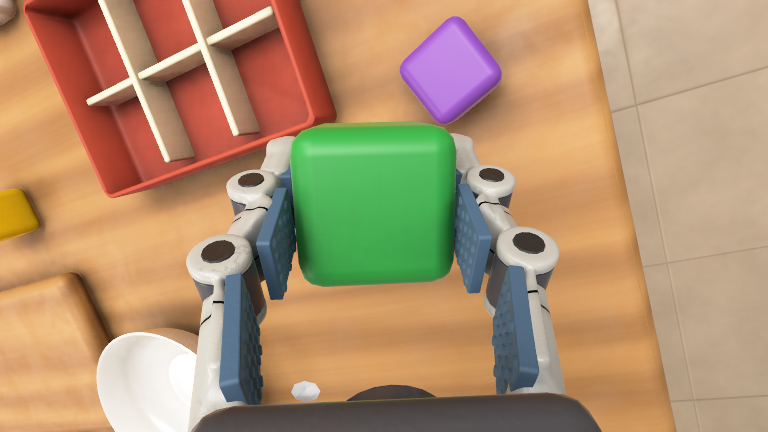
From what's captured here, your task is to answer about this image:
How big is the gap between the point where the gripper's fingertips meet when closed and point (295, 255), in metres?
0.24

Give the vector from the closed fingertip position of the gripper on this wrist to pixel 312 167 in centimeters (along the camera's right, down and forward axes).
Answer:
(-1.6, -0.3, -3.0)

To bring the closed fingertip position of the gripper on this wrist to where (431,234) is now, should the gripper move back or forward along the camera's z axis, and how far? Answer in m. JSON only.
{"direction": "back", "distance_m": 0.023}

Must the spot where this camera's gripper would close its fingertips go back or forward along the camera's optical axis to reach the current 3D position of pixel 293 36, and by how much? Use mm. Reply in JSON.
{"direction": "forward", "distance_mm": 133}

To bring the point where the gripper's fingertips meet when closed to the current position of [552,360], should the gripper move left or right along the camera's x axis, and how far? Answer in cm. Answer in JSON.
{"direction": "right", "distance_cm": 3.8}

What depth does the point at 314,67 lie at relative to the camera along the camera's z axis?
29.3 cm

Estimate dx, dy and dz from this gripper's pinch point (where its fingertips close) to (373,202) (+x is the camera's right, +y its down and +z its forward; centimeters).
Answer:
(0.1, 0.7, -2.7)

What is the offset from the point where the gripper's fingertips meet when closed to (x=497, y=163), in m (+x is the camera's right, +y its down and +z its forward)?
(0.089, -0.028, 0.152)

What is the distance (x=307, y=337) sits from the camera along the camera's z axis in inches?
15.12

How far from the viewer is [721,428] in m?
1.18

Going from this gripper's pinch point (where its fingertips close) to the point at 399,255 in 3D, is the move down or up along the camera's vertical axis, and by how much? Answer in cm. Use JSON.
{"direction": "down", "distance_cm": 2.3}

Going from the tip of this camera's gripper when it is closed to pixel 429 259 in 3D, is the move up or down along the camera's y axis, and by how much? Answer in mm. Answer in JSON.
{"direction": "down", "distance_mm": 24}

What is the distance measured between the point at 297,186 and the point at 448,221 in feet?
0.15

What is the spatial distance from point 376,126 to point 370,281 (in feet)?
0.15

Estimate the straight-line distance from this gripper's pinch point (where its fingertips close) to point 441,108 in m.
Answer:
0.12

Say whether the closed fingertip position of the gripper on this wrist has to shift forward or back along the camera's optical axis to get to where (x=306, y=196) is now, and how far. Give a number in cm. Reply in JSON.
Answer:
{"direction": "back", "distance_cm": 2.8}

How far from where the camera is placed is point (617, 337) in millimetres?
300

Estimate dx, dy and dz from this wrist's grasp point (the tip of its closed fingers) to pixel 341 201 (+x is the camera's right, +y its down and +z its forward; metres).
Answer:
(-0.008, 0.007, -0.027)

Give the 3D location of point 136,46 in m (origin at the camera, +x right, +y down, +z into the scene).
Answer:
(-0.206, -0.141, 0.325)

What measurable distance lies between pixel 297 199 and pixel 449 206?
0.04 meters
